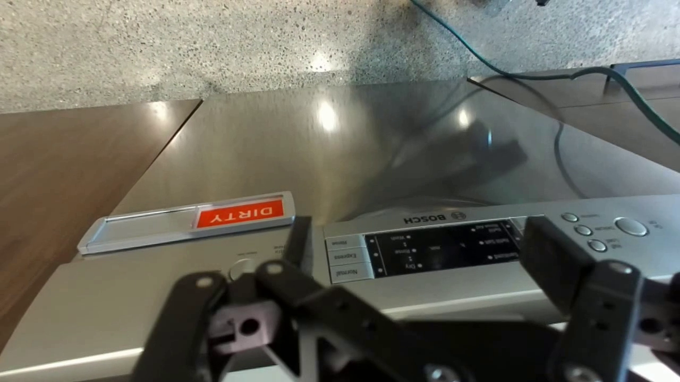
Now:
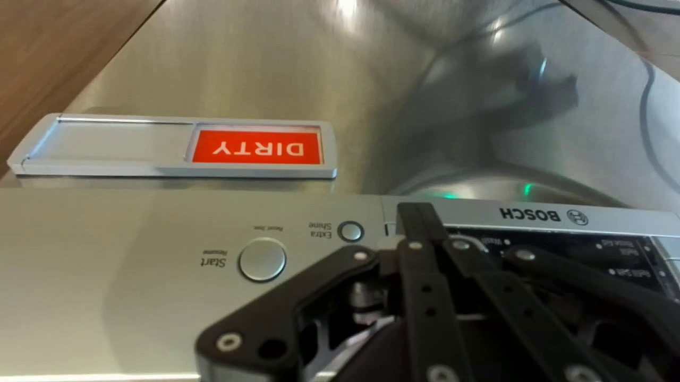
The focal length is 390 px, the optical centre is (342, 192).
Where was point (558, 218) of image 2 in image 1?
[444, 218]
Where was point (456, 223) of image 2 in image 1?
[373, 231]
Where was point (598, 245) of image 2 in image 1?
[472, 229]
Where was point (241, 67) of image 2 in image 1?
[229, 171]
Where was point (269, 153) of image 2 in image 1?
[248, 216]
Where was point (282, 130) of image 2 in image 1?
[257, 201]
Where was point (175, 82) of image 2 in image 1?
[182, 188]
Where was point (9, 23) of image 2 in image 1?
[63, 174]
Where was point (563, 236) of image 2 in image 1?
[448, 227]
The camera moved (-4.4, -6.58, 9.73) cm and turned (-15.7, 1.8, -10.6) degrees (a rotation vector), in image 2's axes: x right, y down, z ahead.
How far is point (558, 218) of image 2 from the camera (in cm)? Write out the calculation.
Same point in image 1: (444, 218)
Lens distortion: small
Corrected for the turn = (444, 218) rotated by (15.7, -1.8, 10.6) degrees = (436, 128)
Disparity in x = 436 − 558 = -122 px
Pixels from centre = 436 − 342 = 94 px
Depth = (focal length × move right − pixels from centre × move ahead) ÷ disparity = (390 × (-4.4) − 94 × 9.73) ÷ (-122) = (-1716 − 914.62) ÷ (-122) = -2630.62 ÷ (-122) = 21.6 cm
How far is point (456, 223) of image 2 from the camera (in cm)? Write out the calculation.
Same point in image 1: (373, 231)
Lens distortion: small
Corrected for the turn = (373, 231) rotated by (15.7, -1.8, 10.6) degrees = (363, 128)
Disparity in y = 128 − 223 = -95 px
Pixels from centre = 128 − 192 = -64 px
Depth = (focal length × move down − pixels from centre × move ahead) ÷ disparity = (390 × (-6.58) − (-64) × 9.73) ÷ (-95) = (-2566.2 − (-622.72)) ÷ (-95) = -1943.48 ÷ (-95) = 20.5 cm
